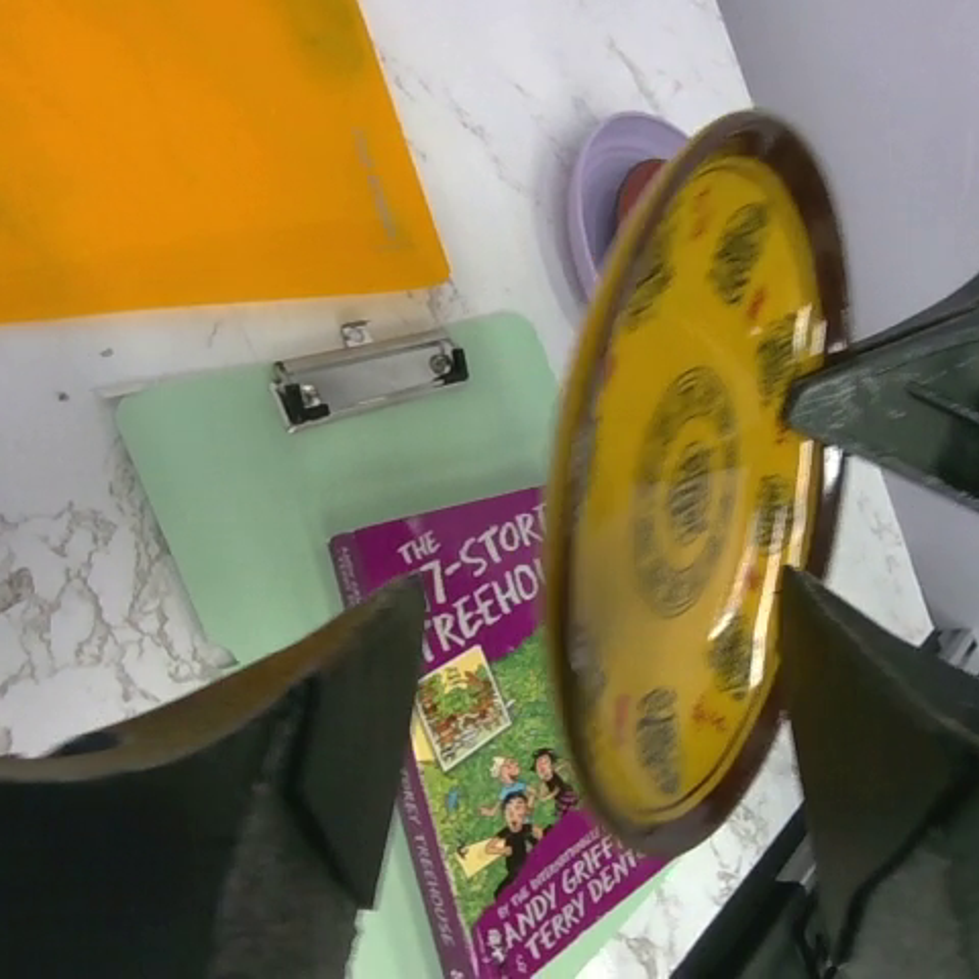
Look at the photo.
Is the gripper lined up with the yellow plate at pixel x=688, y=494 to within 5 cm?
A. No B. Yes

B

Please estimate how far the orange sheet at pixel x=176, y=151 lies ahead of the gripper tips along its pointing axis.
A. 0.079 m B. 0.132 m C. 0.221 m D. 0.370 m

C

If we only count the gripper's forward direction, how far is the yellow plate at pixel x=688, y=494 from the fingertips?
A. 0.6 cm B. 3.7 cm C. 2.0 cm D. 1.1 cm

B

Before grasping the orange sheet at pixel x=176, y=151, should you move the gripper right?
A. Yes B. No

B

